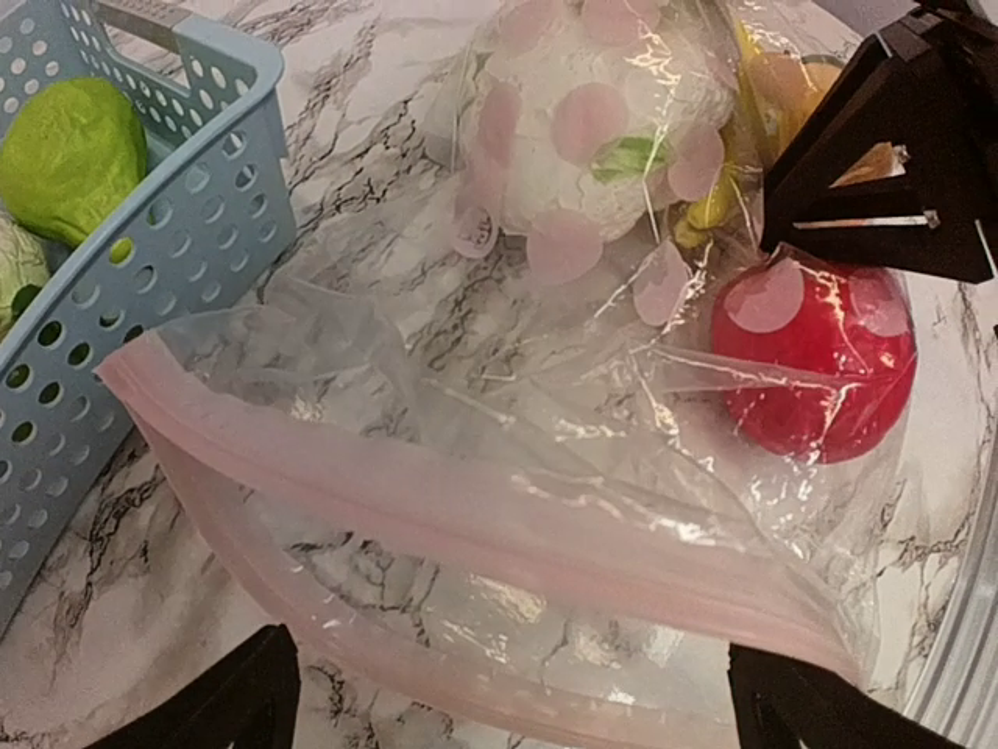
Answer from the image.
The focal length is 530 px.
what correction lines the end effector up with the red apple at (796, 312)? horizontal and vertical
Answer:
3.4 inches right and 1.9 inches up.
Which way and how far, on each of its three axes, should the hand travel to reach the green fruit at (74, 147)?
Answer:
You'd move 6.6 inches left, 4.4 inches up and 4.0 inches forward.
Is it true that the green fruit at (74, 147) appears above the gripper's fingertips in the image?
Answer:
Yes.
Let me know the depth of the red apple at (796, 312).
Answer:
The depth is 5.7 inches.
